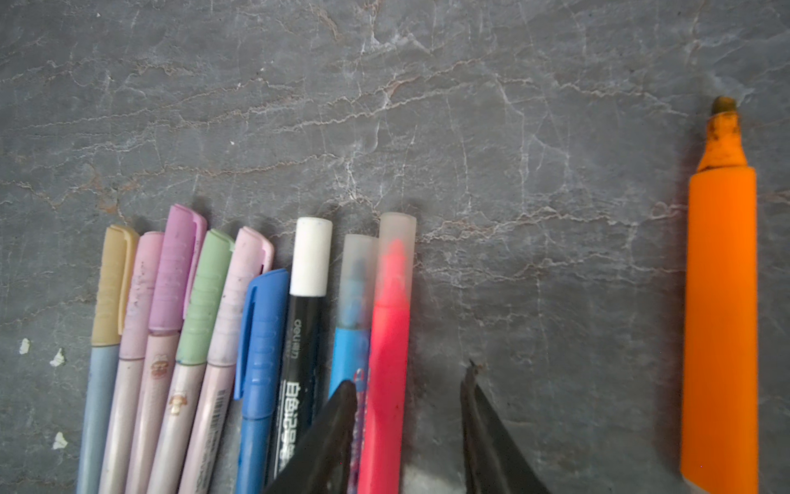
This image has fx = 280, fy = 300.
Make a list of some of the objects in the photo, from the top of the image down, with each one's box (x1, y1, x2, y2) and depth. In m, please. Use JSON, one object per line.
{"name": "orange highlighter", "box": [681, 97, 758, 494], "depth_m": 0.080}
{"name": "pink highlighter", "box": [125, 204, 207, 494], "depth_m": 0.139}
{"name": "pink highlighter", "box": [357, 212, 416, 494], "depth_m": 0.102}
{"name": "black marker", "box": [267, 217, 332, 484], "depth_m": 0.111}
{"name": "yellow capped pen", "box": [77, 225, 139, 494], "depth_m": 0.145}
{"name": "pink capped pen", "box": [179, 227, 274, 494], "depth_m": 0.128}
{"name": "green capped pen", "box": [149, 229, 235, 493], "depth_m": 0.131}
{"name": "pink capped pen", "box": [99, 232, 164, 494], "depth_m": 0.130}
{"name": "blue pen", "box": [330, 235, 378, 494], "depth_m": 0.110}
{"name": "blue pen", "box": [234, 269, 289, 494], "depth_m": 0.119}

